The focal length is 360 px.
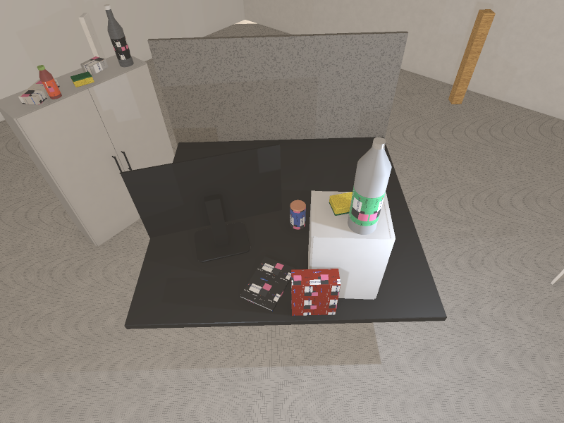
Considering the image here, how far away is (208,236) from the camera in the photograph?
1540 millimetres

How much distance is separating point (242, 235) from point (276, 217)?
0.178 m

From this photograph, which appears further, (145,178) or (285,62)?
(285,62)

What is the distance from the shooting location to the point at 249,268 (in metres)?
1.435

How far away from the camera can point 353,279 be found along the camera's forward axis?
124.2 cm

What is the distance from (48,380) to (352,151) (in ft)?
6.328

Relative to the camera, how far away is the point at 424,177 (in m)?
2.763

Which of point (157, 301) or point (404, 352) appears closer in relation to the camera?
point (157, 301)

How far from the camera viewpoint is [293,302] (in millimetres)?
1223

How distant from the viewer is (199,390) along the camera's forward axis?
5.758 ft

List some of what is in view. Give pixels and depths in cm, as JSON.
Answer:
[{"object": "book", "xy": [268, 283], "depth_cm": 137.4}, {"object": "can", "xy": [297, 214], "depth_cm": 149.4}, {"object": "bottle", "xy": [369, 189], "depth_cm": 95.4}, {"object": "box", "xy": [314, 291], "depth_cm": 117.5}]

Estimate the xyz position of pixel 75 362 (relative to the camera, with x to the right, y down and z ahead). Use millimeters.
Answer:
(-1059, 773, 1861)

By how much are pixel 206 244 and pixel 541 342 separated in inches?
70.27

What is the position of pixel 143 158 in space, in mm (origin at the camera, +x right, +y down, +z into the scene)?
(-885, -336, 2317)

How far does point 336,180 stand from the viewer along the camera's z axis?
1780mm

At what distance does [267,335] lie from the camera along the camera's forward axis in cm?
193.6

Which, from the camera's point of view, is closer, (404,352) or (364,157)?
(364,157)

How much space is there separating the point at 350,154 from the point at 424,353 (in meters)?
1.096
